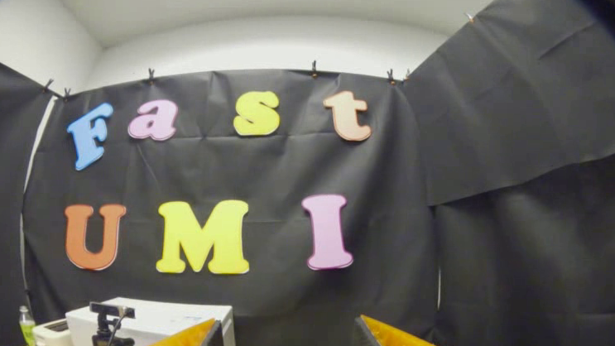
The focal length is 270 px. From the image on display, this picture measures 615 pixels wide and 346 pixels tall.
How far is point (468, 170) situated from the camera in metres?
0.832

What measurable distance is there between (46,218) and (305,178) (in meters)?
1.144

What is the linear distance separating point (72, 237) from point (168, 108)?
0.752m

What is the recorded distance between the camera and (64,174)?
0.829 meters

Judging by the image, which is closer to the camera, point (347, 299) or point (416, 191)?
point (347, 299)

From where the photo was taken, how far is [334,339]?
771 mm

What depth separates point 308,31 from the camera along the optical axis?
150.6cm

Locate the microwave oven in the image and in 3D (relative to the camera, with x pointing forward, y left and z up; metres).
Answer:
[175, 324], at (0.444, 0.285, -0.369)

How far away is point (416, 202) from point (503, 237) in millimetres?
402

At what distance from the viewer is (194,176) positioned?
952 mm

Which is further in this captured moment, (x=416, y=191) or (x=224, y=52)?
(x=224, y=52)

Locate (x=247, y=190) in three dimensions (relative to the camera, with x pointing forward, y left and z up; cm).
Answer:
(96.8, 22.2, -7.2)

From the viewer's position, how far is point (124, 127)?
97.7 cm

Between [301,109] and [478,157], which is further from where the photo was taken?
[301,109]

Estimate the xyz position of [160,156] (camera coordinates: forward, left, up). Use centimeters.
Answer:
(95.7, 58.0, 9.9)

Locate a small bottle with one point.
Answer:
[28, 327]

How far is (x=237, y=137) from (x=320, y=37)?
3.187 ft

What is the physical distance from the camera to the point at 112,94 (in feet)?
3.367

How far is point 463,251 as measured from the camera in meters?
0.813
